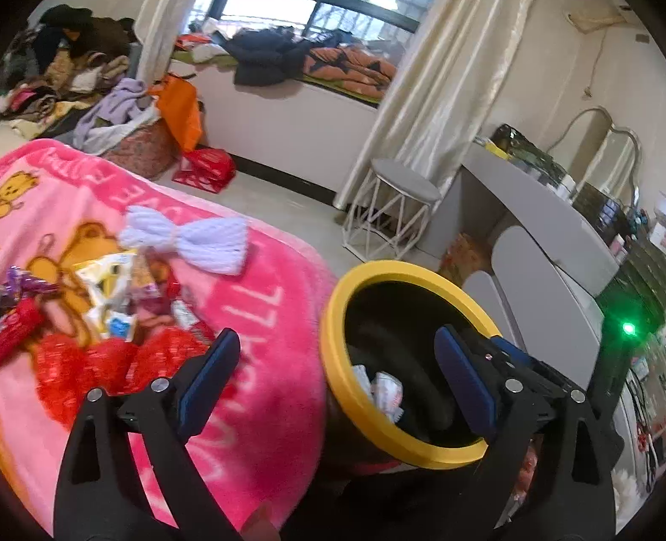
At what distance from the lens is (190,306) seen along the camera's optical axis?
0.653ft

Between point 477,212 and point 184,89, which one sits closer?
point 184,89

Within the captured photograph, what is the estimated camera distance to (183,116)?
40.64 inches

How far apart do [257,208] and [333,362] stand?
1200 mm

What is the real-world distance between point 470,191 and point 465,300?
1151 mm

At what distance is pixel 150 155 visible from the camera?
3.246ft

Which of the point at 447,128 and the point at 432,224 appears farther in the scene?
the point at 432,224

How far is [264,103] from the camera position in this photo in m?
1.193

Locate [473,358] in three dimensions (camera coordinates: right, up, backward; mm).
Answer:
(54, -34, -86)

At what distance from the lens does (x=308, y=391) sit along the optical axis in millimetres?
207

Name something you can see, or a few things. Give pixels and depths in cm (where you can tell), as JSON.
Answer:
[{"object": "grey stool", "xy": [393, 210]}, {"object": "pink blanket", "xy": [266, 375], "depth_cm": 20.0}, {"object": "grey vanity desk", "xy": [541, 231], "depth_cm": 52.6}, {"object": "red crinkled wrapper", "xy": [105, 366]}, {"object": "white knitted bow", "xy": [186, 242], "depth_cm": 23.4}]

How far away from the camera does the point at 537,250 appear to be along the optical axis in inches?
20.94

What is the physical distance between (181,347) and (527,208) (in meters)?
0.857

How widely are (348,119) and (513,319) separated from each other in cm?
118.7

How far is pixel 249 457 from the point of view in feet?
0.472

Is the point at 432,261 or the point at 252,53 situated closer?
the point at 252,53

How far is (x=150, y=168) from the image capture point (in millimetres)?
1041

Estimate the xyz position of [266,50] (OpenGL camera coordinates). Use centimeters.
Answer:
(-35.4, 116.0, -98.2)
